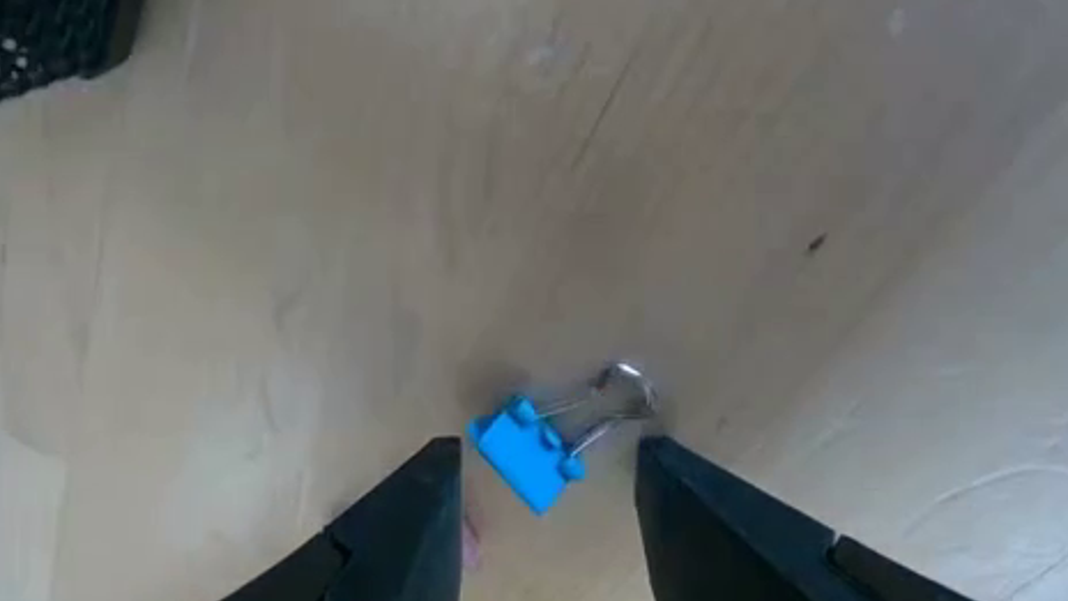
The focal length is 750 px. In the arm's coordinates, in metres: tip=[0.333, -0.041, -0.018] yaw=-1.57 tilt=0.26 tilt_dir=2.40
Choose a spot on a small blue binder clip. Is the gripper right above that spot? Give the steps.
Small blue binder clip: pixel (528, 454)
Spot straight below the gripper: (535, 469)
Offset right in the picture ≈ 0.000 m
Offset up in the picture ≈ 0.008 m
Picture right, in the arm's axes = (cos(yaw), sin(yaw)) = (cos(-1.57), sin(-1.57)) = (0.001, -1.000)
Picture up, in the arm's axes = (-sin(yaw), cos(yaw)) = (1.000, 0.001)
Move = offset right × picture right + offset up × picture up = 0.000 × (0.001, -1.000) + 0.008 × (1.000, 0.001) = (0.008, 0.000) m
Goal = tip + move = (0.333, -0.041) + (0.008, 0.000) = (0.341, -0.041) m
Distance to move = √(0.008² + 0.000²) = 0.008 m
Lined up (within 0.02 m)? 0.008 < 0.02, so yes
